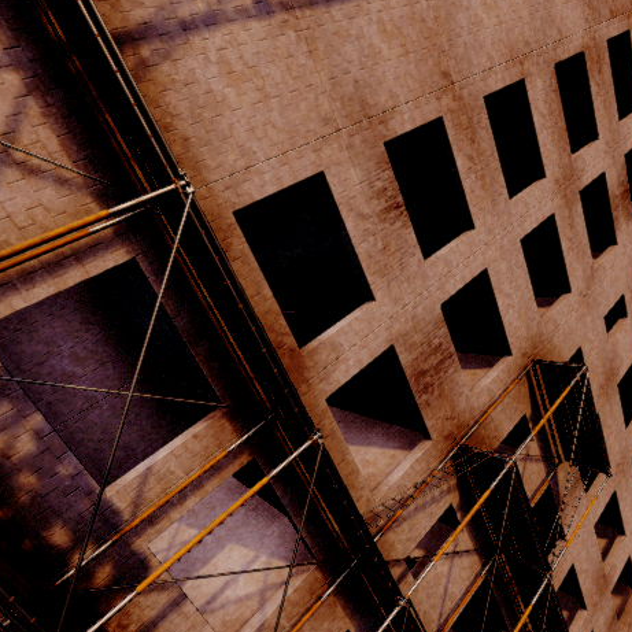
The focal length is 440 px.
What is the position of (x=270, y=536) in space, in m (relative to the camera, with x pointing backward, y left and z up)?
(-10.74, 1.11, -5.55)

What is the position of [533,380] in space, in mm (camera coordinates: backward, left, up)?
(-13372, -6903, -2055)

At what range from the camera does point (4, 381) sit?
6.02 m

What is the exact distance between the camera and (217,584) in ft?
33.0

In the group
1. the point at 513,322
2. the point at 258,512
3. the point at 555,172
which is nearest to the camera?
the point at 258,512

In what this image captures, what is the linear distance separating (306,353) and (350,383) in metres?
5.20

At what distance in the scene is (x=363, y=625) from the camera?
31.3 ft

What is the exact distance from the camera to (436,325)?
1077cm

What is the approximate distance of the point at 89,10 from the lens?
17.1 feet

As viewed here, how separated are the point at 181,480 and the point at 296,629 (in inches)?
157

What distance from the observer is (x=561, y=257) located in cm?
1431

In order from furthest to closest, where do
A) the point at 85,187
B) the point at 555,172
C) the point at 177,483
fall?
the point at 555,172 > the point at 177,483 > the point at 85,187

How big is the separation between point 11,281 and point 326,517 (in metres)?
6.72

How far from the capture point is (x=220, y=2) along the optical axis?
25.2 feet

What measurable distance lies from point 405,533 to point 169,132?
9.79 m

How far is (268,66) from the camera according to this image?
26.8 ft

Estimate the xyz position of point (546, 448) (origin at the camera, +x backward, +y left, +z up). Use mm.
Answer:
(-13906, -7675, -4437)

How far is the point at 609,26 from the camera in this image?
15.6 meters

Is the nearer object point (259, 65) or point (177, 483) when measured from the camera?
point (177, 483)

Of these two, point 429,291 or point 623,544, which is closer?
point 429,291

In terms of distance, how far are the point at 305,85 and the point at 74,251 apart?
16.9 ft

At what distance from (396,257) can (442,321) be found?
85.9 inches

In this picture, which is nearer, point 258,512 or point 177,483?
point 177,483
